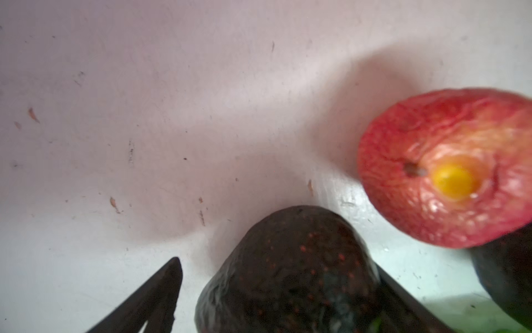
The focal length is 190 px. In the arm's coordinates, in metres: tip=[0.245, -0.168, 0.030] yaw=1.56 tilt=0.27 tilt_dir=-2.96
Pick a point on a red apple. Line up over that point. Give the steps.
Red apple: pixel (446, 149)
Going straight down, the gripper lands at: (267, 245)
Error right in the picture ≈ 0.056 m
Error up in the picture ≈ 0.062 m
Picture right, in the arm's axes = (cos(yaw), sin(yaw)) = (cos(1.56), sin(1.56)) = (0.011, 1.000)
Picture up, in the arm's axes = (-sin(yaw), cos(yaw)) = (-1.000, 0.011)
Move = error right × picture right + error up × picture up = 0.056 × (0.011, 1.000) + 0.062 × (-1.000, 0.011) = (-0.061, 0.057) m
Goal = tip + move = (0.245, -0.168) + (-0.061, 0.057) = (0.184, -0.111) m
Distance to move = √((-0.061)² + 0.057²) = 0.083 m
Lined up before the move (within 0.02 m)? 0.083 ≥ 0.02, so no
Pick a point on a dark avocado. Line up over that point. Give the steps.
Dark avocado: pixel (324, 280)
Going straight down, the gripper lands at: (267, 245)
Error right in the picture ≈ 0.021 m
Error up in the picture ≈ 0.022 m (as if seen from straight overhead; perspective puts the point's pixel below the landing spot)
Picture right, in the arm's axes = (cos(yaw), sin(yaw)) = (cos(1.56), sin(1.56)) = (0.011, 1.000)
Picture up, in the arm's axes = (-sin(yaw), cos(yaw)) = (-1.000, 0.011)
Move = error right × picture right + error up × picture up = 0.021 × (0.011, 1.000) + 0.022 × (-1.000, 0.011) = (-0.022, 0.021) m
Goal = tip + move = (0.245, -0.168) + (-0.022, 0.021) = (0.223, -0.147) m
Distance to move = √((-0.022)² + 0.021²) = 0.030 m
Lined up before the move (within 0.02 m)? 0.030 ≥ 0.02, so no
